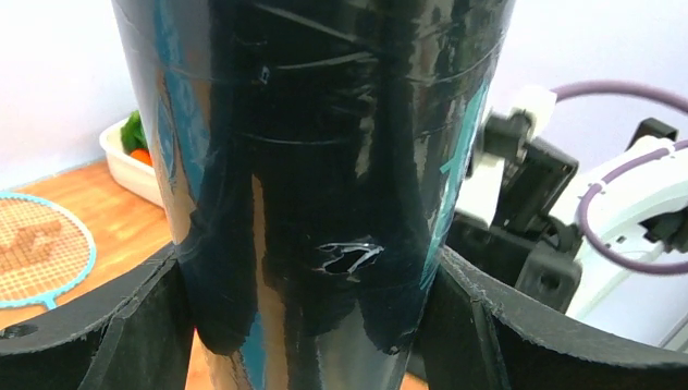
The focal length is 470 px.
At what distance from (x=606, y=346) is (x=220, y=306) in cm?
7.2

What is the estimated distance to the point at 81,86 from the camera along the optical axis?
0.769 m

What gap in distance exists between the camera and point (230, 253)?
0.292 ft

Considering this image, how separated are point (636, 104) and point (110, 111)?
0.851 meters

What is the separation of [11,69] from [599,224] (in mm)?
769

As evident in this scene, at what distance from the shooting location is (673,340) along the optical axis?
31.20 inches

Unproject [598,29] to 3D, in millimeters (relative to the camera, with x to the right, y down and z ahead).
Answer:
(321, -210, 612)

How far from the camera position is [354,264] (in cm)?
8.9

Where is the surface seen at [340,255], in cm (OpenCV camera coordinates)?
(-0.1, 1.1, 8.7)

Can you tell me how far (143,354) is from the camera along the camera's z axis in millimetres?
90

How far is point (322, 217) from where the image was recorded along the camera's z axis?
8.1 cm

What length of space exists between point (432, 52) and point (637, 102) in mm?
698

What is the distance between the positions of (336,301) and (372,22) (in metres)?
0.056

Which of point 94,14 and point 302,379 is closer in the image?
point 302,379

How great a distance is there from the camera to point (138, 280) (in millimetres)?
99

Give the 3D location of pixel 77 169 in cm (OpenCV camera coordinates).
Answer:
(-48.5, -4.6, 82.0)

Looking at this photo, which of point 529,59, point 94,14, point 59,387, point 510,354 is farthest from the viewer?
point 94,14

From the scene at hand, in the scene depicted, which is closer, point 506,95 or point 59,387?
point 59,387

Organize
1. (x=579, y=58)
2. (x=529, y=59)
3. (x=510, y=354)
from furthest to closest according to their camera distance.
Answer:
(x=529, y=59) > (x=579, y=58) > (x=510, y=354)

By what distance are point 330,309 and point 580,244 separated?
327 mm

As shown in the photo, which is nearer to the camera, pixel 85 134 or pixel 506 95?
pixel 506 95

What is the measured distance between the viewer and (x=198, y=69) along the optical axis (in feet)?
0.216

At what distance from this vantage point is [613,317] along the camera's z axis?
0.770 meters
